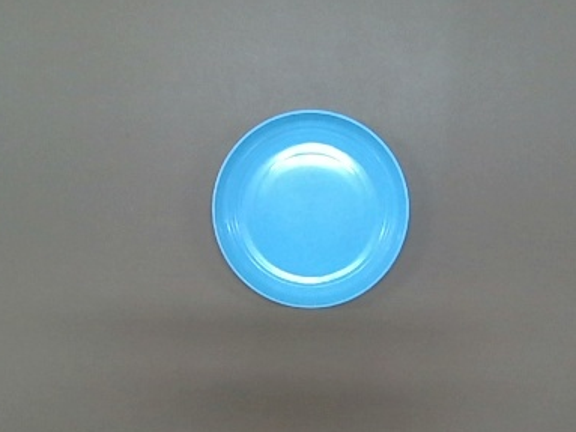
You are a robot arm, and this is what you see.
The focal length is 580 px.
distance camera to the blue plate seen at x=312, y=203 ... 602 millimetres
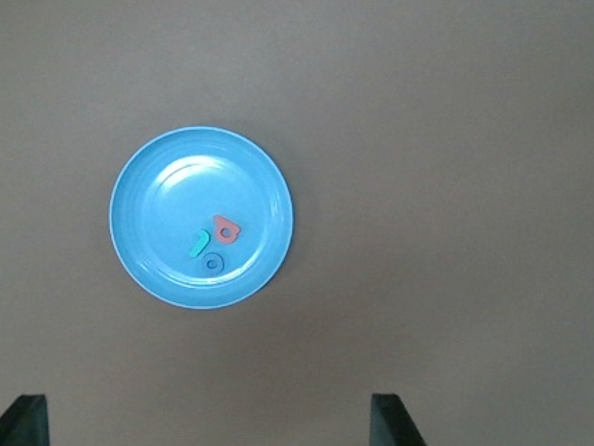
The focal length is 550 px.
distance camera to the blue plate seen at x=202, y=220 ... 606 millimetres
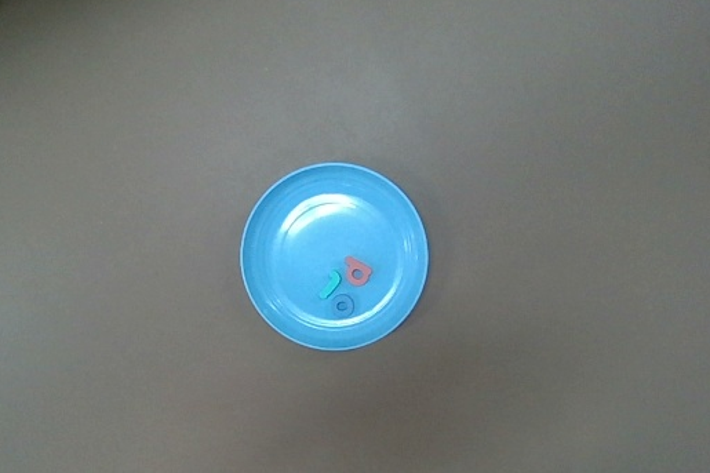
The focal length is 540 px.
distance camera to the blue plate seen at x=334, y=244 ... 578 millimetres
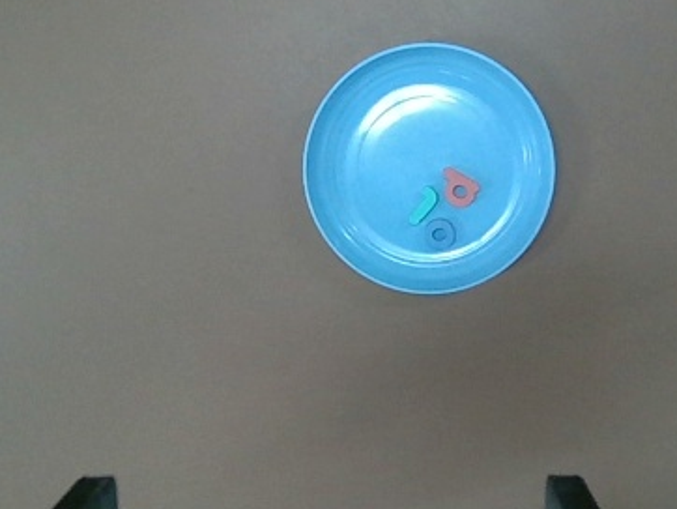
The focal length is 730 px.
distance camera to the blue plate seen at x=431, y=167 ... 586 millimetres
